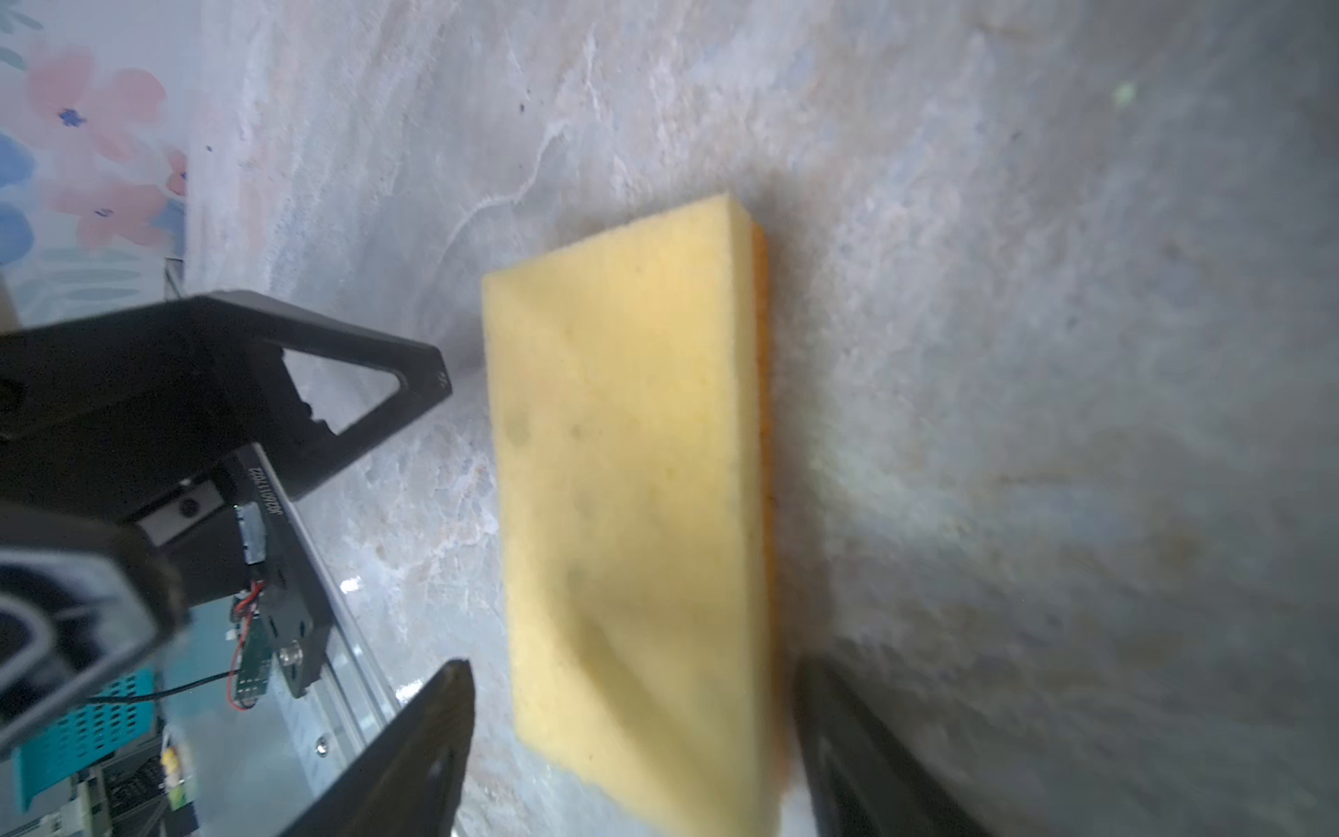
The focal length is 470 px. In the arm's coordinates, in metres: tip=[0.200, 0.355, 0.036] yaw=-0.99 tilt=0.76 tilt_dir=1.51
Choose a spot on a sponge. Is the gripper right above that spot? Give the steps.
Sponge: at (625, 333)
Where the gripper would land: (637, 679)
Gap right in the picture ≈ -0.001 m
Gap up in the picture ≈ 0.066 m
Picture right, in the arm's axes = (cos(yaw), sin(yaw)) = (cos(-0.99), sin(-0.99)) = (0.549, -0.836)
Picture up, in the arm's axes = (-sin(yaw), cos(yaw)) = (0.836, 0.549)
Move = gap right · picture right + gap up · picture up = -0.001 · (0.549, -0.836) + 0.066 · (0.836, 0.549) = (0.055, 0.037) m
Target = tip + move = (0.200, 0.355) + (0.055, 0.037) = (0.255, 0.392) m
Distance to move = √(0.055² + 0.037²) = 0.066 m
Lined up (within 0.02 m)? 0.066 ≥ 0.02, so no
